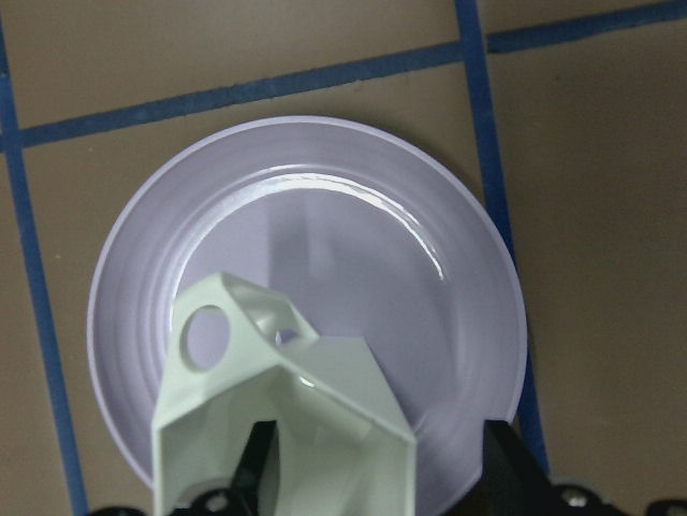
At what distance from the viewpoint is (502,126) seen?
232 mm

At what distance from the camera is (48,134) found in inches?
9.99

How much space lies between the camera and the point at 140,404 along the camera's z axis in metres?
0.242

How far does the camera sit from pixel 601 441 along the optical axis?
0.773 ft

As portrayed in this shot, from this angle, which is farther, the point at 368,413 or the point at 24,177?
the point at 24,177

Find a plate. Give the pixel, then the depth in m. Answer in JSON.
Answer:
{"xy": [451, 226], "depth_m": 0.220}

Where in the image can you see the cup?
[281,425]

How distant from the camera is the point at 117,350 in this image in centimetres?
23.9

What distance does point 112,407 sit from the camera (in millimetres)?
235

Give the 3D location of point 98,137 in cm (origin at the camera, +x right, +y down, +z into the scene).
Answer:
(-12.7, -6.1, 25.2)

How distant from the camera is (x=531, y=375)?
237mm

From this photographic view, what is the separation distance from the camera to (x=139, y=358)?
0.801 ft

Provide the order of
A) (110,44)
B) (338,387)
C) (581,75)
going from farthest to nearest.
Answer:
(110,44), (581,75), (338,387)

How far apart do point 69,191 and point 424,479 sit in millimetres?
226

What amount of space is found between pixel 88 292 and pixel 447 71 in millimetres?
211

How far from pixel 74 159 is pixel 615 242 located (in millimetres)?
268

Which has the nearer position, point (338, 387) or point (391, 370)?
point (338, 387)

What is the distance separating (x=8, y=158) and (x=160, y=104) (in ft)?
0.287

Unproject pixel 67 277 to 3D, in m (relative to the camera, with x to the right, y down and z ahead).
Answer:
(-0.147, 0.011, 0.258)
